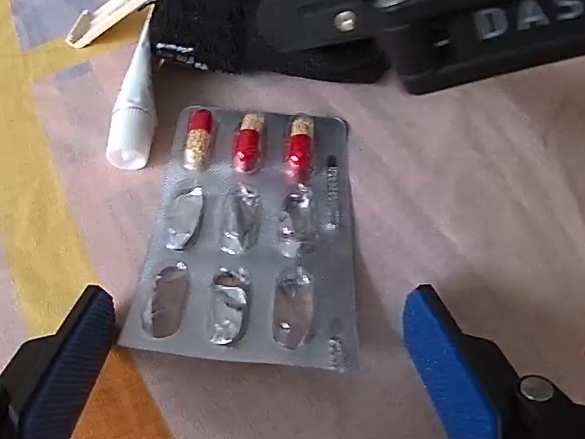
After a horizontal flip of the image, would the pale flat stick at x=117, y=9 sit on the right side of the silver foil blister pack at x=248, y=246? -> yes
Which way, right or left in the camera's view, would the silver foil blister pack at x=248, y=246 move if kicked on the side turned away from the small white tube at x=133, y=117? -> left
